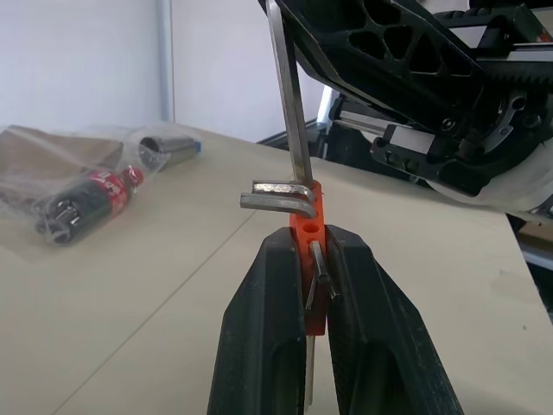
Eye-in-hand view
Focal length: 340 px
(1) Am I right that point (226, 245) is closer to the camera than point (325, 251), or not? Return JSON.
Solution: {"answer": false}
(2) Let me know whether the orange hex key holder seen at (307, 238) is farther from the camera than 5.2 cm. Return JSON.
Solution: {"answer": true}
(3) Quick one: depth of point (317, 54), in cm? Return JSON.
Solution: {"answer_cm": 8.1}
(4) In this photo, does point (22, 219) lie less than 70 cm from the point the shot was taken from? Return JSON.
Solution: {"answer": true}
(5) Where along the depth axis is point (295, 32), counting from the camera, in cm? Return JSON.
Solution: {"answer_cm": 7.9}
